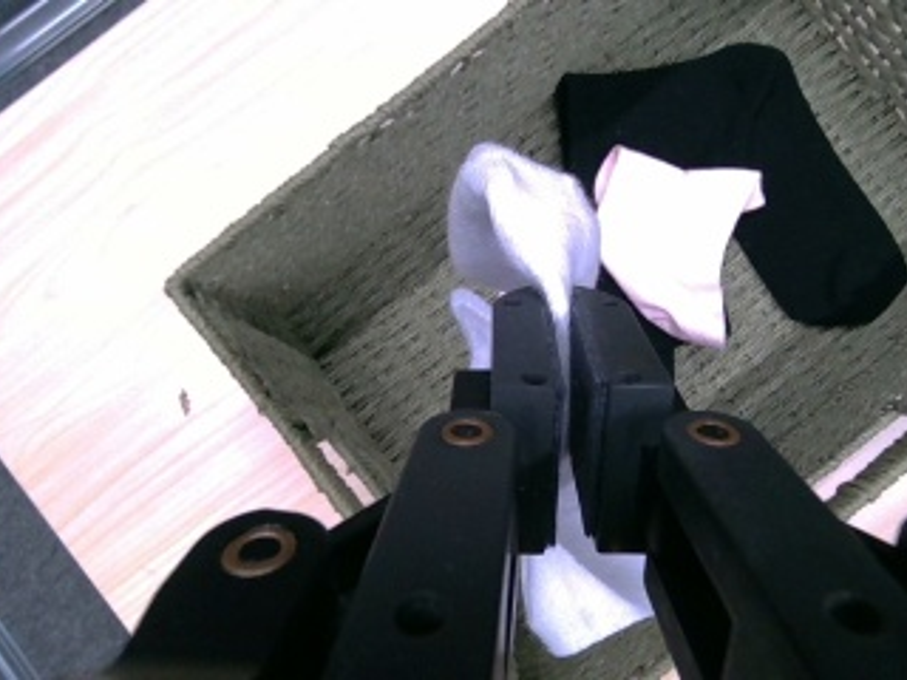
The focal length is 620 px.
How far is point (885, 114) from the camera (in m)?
0.377
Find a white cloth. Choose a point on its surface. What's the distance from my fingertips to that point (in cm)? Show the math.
Where the fingertips would meet: pixel (568, 351), depth: about 11.2 cm
White cloth: pixel (670, 211), depth: about 35.5 cm
Ahead = object depth - fingertip depth = 35.5 - 11.2 = 24.3 cm
Right of the fingertips: about 8.1 cm
Down from the fingertips: about -7.7 cm
Total distance = sqrt(ahead^2 + right^2 + down^2) = sqrt(24.3^2 + 8.1^2 + (-7.7)^2) = 26.7 cm
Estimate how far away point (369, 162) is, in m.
0.289
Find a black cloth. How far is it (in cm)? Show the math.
Location: (710, 111)
Opposite edges: (611, 74), (904, 258)
Size in the image = sqrt((904 - 611)^2 + (258 - 74)^2) = 346 px
Physical size: about 20.7 cm
Depth = focal length * physical size / size in the image = 620 * 20.7 / 346 = 37.1 cm
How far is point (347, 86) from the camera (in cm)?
38.7
